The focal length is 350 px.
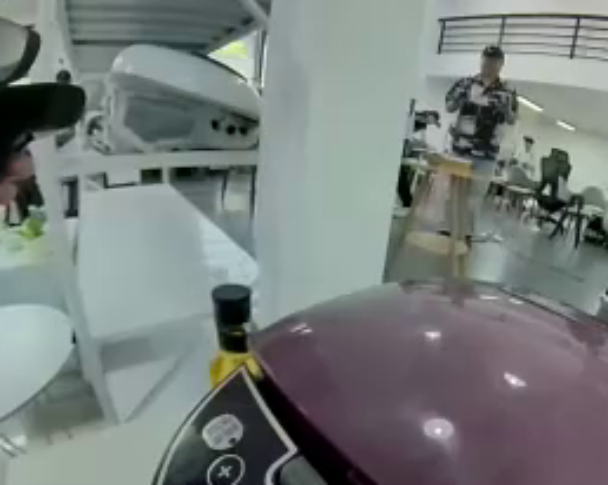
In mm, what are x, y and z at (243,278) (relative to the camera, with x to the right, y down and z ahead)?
(-199, 116, 1187)

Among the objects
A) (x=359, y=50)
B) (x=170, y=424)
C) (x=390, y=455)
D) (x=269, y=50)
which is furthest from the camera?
(x=269, y=50)

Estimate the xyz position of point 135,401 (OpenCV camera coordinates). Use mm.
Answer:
(-494, 423, 921)

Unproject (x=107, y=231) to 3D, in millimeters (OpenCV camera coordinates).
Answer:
(-891, -74, 1596)

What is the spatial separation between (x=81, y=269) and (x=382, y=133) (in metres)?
1.091

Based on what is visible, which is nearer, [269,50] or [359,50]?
[359,50]

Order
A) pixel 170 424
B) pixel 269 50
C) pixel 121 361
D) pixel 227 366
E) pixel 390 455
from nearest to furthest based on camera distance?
pixel 390 455, pixel 227 366, pixel 170 424, pixel 269 50, pixel 121 361

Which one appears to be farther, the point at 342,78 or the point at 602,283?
the point at 602,283

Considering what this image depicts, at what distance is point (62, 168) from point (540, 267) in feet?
11.008

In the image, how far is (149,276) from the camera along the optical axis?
1.165m

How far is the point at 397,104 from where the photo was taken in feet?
2.445

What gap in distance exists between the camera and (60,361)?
68.1 cm

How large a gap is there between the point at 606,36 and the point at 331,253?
22.461 feet

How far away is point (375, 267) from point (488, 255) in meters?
2.560

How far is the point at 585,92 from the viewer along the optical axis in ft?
15.762

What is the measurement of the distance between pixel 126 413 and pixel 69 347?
0.918ft

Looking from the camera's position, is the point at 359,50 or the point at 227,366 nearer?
the point at 227,366

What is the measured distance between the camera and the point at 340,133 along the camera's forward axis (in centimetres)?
72.1

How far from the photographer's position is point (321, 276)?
819mm

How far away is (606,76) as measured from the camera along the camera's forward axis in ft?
14.384

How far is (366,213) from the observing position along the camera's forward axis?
80.6 centimetres

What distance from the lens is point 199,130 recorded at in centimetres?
88.0

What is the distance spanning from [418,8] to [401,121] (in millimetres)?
244
